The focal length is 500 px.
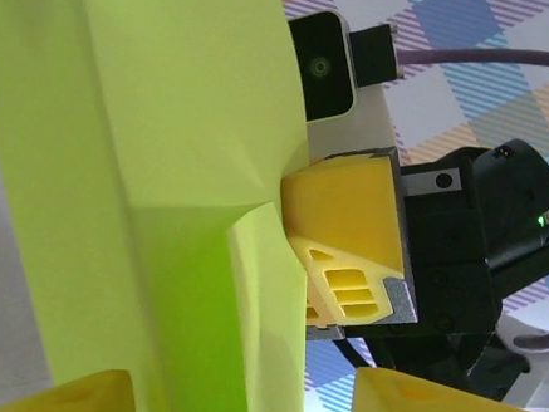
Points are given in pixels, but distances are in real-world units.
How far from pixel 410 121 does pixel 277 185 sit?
60.8 cm

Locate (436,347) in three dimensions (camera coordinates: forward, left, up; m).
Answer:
(0.268, -0.086, -0.075)

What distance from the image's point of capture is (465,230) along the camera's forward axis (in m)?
0.185

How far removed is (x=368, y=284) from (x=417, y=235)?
0.055 m

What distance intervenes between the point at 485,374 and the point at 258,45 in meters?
0.235

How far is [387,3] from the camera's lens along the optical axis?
689 millimetres

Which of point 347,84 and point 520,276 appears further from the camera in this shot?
point 520,276

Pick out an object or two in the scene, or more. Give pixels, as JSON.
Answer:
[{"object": "creased paper", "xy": [157, 145]}]

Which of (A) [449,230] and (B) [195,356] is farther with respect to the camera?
(A) [449,230]

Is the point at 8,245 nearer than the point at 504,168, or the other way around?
the point at 504,168

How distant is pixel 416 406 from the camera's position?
0.076 metres

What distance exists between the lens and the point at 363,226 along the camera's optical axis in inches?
5.10

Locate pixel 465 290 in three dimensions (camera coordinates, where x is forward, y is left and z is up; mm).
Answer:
(178, -67, -30)

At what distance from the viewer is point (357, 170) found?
13.1 cm

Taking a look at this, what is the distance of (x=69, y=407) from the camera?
0.073 meters

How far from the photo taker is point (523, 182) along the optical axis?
24.9 centimetres

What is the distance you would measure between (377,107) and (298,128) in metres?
0.075

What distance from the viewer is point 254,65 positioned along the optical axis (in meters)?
0.130
